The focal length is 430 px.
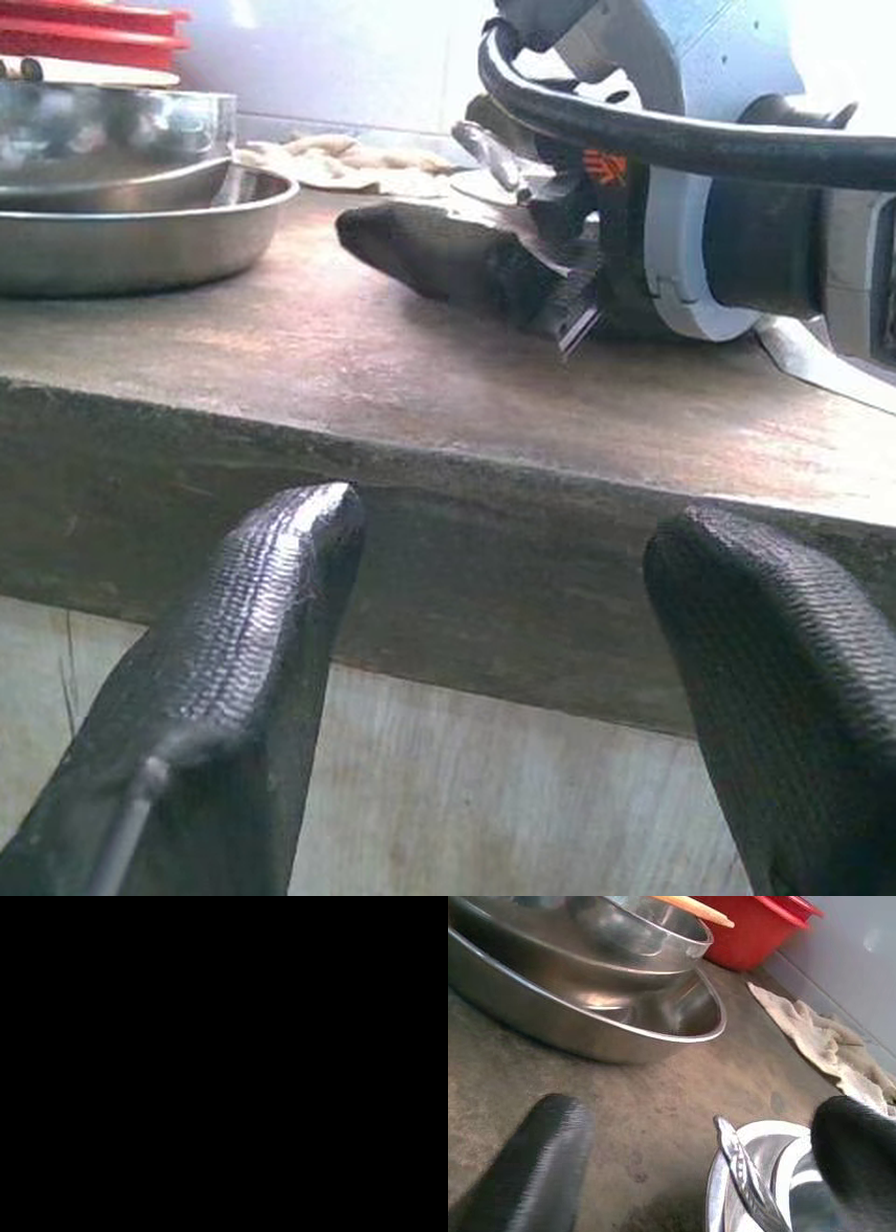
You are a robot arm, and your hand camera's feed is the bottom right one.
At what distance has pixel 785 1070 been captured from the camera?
35.5 cm

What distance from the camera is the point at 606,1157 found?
15.5cm

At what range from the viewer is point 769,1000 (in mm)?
504

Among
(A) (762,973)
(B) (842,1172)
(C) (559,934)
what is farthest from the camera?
(A) (762,973)

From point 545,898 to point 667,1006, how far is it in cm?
10.1

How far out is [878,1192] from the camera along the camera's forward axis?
0.075 m

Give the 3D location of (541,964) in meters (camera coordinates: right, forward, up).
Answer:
(-0.051, 0.164, 0.039)

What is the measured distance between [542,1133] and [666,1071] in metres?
0.158

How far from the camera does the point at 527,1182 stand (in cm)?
6.3

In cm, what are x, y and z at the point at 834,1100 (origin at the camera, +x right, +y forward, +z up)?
(3.7, 9.7, -0.8)

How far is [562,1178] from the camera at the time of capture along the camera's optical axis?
68 millimetres

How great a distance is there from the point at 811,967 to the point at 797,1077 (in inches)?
12.15

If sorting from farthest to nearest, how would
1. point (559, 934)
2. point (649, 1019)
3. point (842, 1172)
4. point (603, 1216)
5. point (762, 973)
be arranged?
1. point (762, 973)
2. point (649, 1019)
3. point (559, 934)
4. point (603, 1216)
5. point (842, 1172)

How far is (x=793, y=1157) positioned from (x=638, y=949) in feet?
0.322

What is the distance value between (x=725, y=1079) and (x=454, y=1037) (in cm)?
16.3

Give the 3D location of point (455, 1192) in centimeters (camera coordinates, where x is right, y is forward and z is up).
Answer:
(-5.8, 11.1, -3.5)

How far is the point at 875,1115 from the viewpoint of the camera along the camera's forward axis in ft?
0.282

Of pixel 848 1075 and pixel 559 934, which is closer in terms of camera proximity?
pixel 559 934

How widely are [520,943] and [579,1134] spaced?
0.103 m

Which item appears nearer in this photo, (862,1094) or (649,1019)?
(649,1019)

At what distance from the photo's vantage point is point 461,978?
16.1 centimetres

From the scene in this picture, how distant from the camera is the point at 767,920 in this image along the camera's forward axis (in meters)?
0.458

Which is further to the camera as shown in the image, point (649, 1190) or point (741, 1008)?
point (741, 1008)
